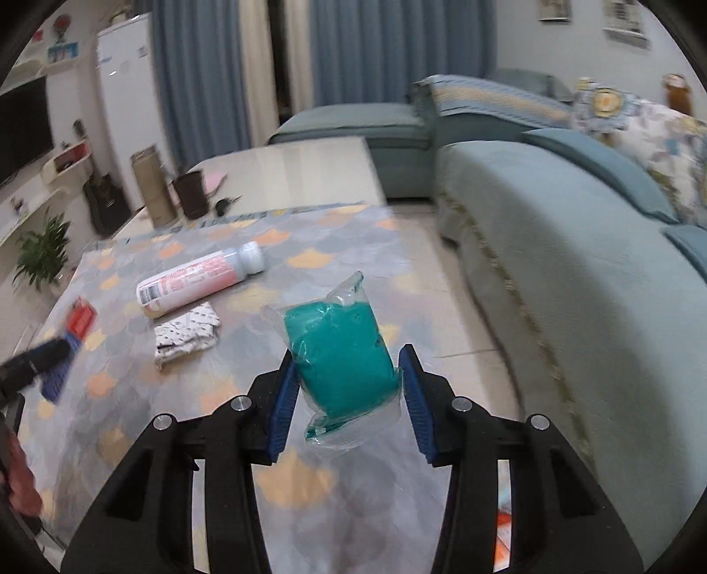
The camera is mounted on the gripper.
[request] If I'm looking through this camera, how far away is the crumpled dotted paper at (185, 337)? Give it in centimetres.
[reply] 24.6 centimeters
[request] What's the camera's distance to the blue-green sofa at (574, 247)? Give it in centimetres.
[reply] 34.5 centimeters
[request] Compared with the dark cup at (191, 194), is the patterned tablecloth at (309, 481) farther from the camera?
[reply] no
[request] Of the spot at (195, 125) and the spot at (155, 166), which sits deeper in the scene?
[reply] the spot at (195, 125)
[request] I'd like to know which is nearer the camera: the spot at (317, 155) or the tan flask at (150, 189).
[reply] the tan flask at (150, 189)
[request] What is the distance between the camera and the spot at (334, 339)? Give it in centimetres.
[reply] 10.5 centimeters
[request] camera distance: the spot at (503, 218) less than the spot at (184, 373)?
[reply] no
